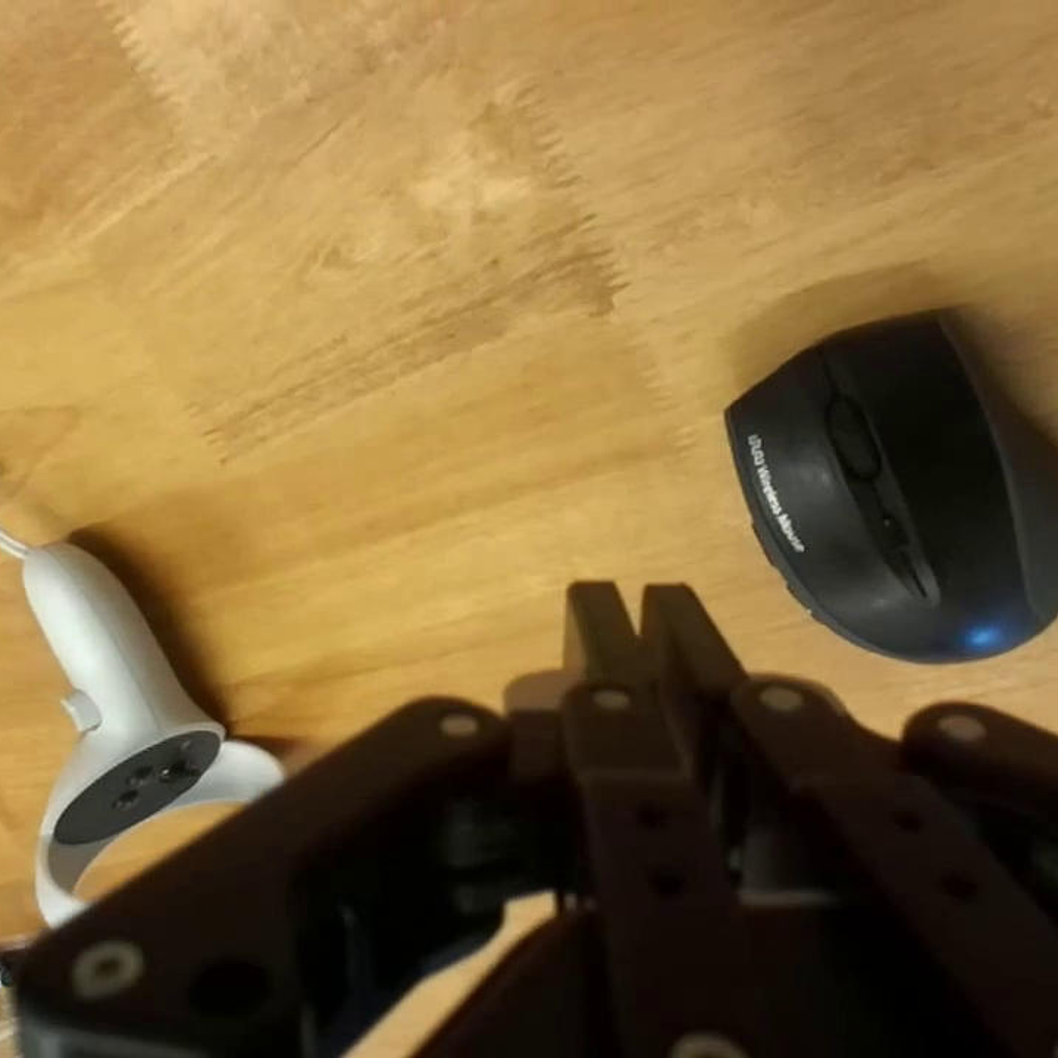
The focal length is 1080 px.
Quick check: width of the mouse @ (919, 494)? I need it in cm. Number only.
6.6

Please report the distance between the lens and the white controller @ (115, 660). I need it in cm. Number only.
35.6

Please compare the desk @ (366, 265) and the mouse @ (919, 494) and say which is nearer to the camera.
mouse

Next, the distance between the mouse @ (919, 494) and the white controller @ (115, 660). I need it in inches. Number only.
9.7

